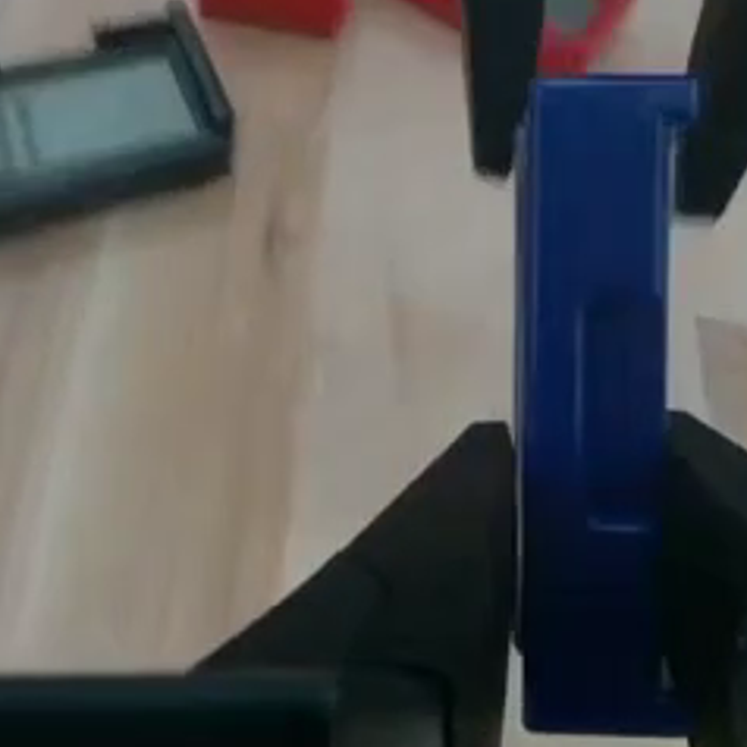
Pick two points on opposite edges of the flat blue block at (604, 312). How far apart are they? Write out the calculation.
Real span ≈ 6.1 cm
Edges: (600, 732), (607, 76)
Apparent span = √((607 - 600)² + (732 - 76)²) = 656 px
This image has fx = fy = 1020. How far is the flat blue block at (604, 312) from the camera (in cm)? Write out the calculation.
Depth = focal length · real span / apparent span = 1020 · 6.1 / 656 = 9.5 cm
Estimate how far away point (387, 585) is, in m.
0.068
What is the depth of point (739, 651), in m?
0.076
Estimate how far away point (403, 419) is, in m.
0.205
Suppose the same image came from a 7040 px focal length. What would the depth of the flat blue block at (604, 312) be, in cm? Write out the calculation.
Depth = focal length · real span / apparent span = 7040 · 6.1 / 656 = 65.5 cm
